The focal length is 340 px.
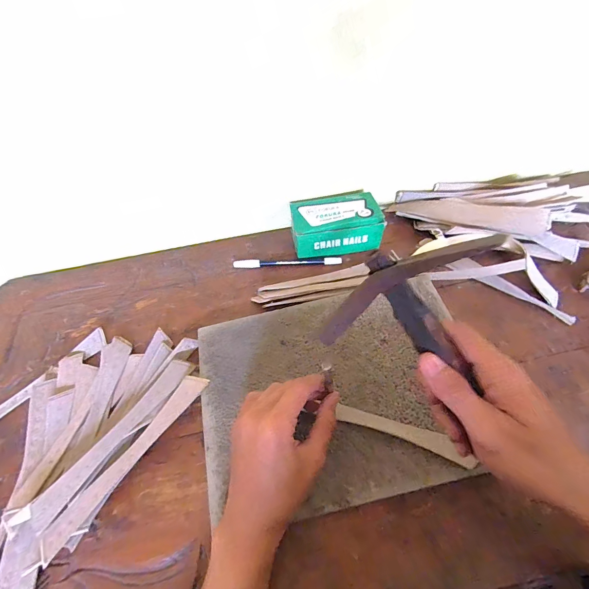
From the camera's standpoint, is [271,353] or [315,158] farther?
[315,158]

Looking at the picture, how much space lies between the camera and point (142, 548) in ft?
0.966

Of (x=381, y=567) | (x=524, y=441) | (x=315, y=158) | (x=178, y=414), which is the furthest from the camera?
(x=315, y=158)

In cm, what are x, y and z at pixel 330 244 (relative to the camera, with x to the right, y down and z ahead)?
(4.9, -6.8, 46.1)

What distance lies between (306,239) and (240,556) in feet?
1.113

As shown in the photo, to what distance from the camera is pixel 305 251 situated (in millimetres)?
462

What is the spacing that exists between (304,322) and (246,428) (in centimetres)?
16.1

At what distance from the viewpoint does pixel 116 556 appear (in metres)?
0.291

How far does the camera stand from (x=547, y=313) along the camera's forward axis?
1.332 feet

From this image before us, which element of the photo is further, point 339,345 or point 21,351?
point 21,351

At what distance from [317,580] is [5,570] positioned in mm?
262

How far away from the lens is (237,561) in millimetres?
240

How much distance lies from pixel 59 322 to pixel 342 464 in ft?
1.294

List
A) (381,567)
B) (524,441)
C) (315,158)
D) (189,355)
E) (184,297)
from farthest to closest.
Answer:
(315,158) > (184,297) > (189,355) > (381,567) > (524,441)

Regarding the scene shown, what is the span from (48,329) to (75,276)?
3.20 inches

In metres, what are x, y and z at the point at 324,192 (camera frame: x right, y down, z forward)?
(0.087, -0.293, 0.973)

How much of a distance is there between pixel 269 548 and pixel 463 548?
0.542ft

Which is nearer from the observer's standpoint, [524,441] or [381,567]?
[524,441]

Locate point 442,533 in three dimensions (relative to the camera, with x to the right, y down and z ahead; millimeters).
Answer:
(127, 204, 289)

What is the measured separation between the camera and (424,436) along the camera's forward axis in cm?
31.5

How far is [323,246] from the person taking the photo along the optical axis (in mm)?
461

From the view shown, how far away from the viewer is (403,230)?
49.8 centimetres

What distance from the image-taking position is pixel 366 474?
30.4 centimetres
